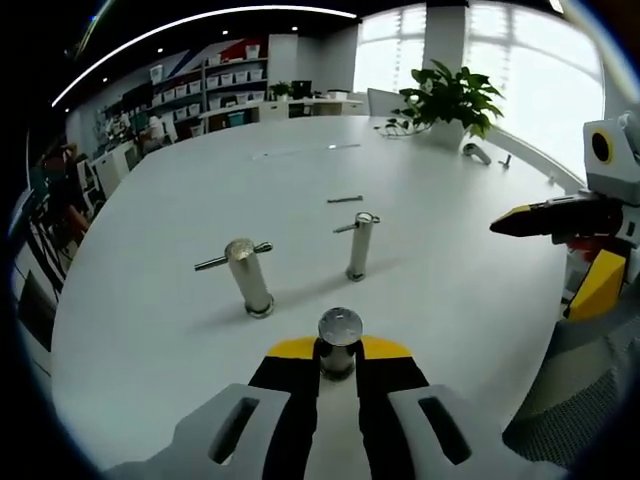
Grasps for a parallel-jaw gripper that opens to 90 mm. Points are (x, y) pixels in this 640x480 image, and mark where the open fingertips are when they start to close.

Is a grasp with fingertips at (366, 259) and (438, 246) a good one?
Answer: No

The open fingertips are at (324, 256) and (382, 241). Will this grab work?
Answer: Yes

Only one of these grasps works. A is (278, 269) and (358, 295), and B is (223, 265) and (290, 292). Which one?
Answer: B

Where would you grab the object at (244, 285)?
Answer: [[233, 308], [260, 254]]

